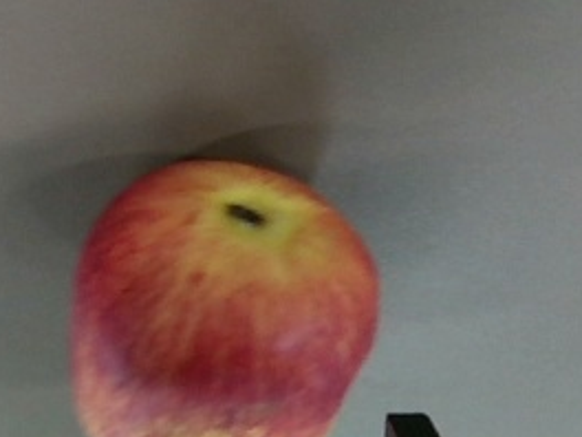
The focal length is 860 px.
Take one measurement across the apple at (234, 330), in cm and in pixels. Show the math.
True size ≈ 6.4 cm
Opposite edges: (74, 316), (371, 343)
Size in the image = sqrt((371 - 74)^2 + (343 - 316)^2) = 298 px
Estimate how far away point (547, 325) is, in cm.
24.4
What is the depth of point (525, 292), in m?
0.236
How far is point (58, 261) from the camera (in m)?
0.229
